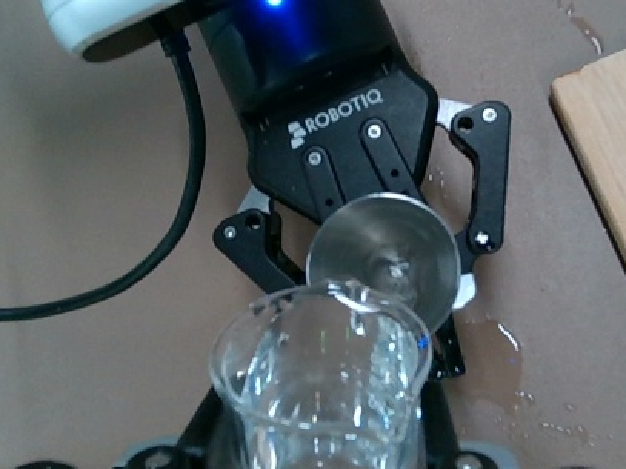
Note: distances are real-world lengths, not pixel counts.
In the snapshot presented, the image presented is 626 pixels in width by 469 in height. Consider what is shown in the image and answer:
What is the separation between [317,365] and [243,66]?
0.285ft

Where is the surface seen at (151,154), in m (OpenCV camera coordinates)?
(-0.105, -0.053, 0.400)

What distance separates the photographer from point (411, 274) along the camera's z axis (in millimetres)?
164

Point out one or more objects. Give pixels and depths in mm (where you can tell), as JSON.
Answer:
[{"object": "metal cup", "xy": [391, 263], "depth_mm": 166}, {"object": "clear glass beaker", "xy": [322, 425]}]

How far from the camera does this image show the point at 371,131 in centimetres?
18.2

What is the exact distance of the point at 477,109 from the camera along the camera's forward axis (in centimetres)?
18.1

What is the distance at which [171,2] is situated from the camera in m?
0.14

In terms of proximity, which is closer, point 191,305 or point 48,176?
point 191,305

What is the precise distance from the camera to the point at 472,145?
181 mm

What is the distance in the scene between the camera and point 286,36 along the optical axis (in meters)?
0.17

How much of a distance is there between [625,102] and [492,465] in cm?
23.5

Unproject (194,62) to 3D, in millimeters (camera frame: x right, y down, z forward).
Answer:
(-79, -116, 402)

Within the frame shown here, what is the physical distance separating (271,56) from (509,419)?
0.720 ft

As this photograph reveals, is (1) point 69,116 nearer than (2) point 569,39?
No

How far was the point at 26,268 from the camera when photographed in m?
0.42

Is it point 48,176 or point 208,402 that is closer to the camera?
point 208,402

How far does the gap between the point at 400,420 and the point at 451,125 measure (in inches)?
3.68

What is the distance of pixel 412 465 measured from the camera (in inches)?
5.62
